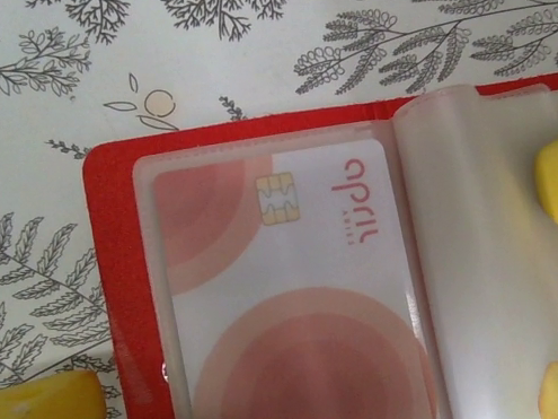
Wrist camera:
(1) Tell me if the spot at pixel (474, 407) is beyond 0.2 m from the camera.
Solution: no
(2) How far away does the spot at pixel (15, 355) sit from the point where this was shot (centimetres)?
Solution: Around 11 cm.
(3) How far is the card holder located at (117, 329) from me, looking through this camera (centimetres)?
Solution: Estimated at 11 cm.
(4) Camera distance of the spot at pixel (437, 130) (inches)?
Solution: Estimated at 4 in.
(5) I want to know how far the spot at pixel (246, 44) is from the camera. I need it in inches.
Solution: That's 5 in.
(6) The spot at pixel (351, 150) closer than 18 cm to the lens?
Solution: yes
